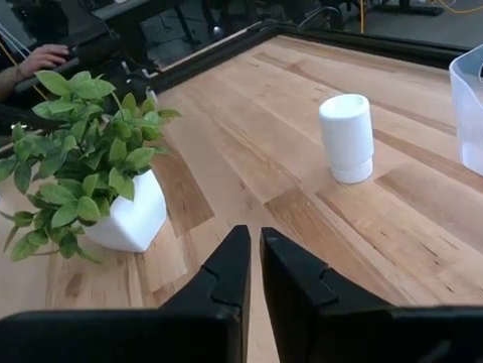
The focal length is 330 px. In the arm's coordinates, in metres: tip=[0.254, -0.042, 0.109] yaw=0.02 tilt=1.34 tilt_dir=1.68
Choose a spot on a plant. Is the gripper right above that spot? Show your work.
Plant: pixel (92, 154)
Going straight down, the gripper lands: below the picture
Offset right in the picture ≈ -0.122 m
Offset up in the picture ≈ 0.134 m
Picture right, in the arm's axes = (cos(yaw), sin(yaw)) = (cos(0.02), sin(0.02)) = (1.000, 0.020)
Picture up, in the arm's axes = (-sin(yaw), cos(yaw)) = (-0.020, 1.000)
Move = offset right × picture right + offset up × picture up = -0.122 × (1.000, 0.020) + 0.134 × (-0.020, 1.000) = (-0.125, 0.132) m
Goal = tip + move = (0.254, -0.042) + (-0.125, 0.132) = (0.129, 0.090) m
Distance to move = √((-0.125)² + 0.132²) = 0.182 m
Lined up (within 0.02 m)? 0.182 ≥ 0.02, so no
